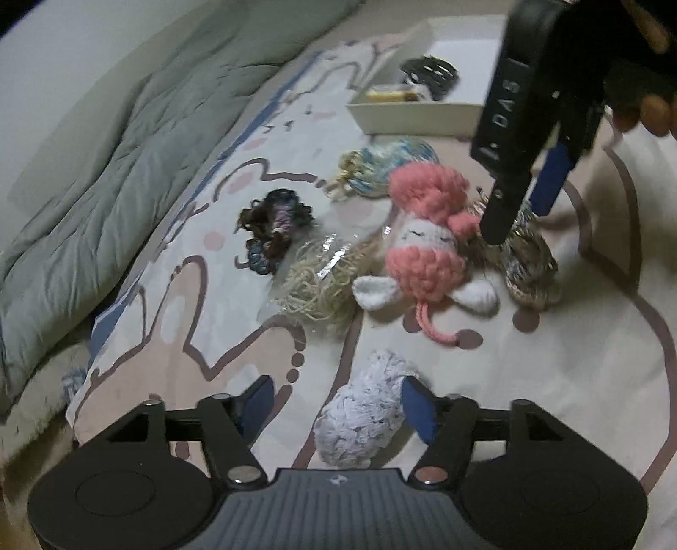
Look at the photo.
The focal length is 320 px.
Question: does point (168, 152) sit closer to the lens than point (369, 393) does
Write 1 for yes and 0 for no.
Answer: 0

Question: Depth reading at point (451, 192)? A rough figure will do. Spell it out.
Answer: Twenty centimetres.

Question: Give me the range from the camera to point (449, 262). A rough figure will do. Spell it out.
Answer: Twenty centimetres.

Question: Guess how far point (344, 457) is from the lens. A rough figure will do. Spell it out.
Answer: Eighteen centimetres.

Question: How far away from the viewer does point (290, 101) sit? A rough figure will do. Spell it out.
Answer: Fifty-one centimetres.

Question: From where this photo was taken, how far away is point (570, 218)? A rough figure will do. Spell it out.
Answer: Nineteen centimetres.

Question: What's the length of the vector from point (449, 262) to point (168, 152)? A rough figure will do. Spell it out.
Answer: Sixty-seven centimetres.

